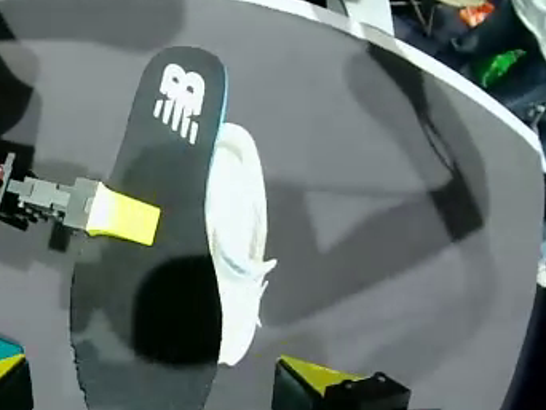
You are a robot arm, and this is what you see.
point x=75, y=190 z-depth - 15.0 cm
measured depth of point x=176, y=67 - 21.2 cm
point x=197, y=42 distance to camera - 46.9 cm
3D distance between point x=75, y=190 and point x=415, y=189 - 52.0 cm
